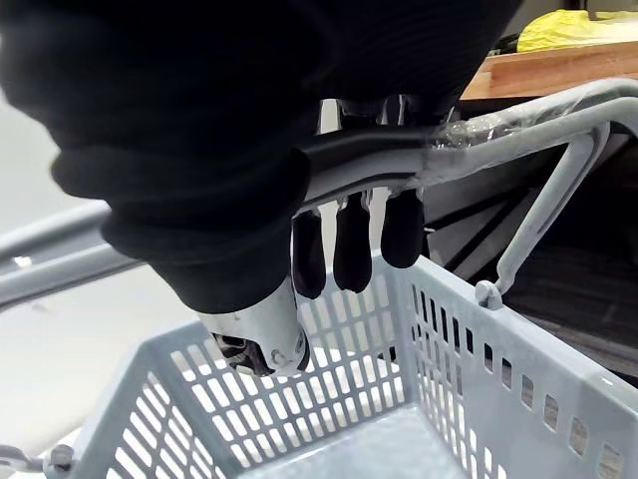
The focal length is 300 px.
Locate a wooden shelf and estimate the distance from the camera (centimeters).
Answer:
(558, 72), 48.4 centimeters

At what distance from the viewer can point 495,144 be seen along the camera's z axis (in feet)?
0.25

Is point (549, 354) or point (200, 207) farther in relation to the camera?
point (549, 354)

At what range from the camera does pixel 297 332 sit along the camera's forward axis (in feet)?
0.34

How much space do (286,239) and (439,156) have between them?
0.04 m

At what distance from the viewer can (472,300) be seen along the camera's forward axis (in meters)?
0.20

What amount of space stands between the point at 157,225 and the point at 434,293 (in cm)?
23.6

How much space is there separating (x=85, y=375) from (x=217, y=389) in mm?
287

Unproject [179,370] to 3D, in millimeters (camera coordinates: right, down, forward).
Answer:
(-122, 112, 281)

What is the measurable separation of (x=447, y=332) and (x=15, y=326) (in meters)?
0.53

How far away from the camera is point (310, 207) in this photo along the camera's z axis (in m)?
0.07

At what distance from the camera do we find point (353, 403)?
337 mm

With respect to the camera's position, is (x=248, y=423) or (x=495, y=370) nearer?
(x=495, y=370)

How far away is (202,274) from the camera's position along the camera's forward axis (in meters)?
0.07

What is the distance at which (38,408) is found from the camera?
1.361ft

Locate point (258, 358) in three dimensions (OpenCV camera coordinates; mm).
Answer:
(-16, 33, 91)

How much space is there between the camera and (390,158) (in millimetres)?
70

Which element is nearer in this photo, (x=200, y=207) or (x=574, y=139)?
(x=200, y=207)
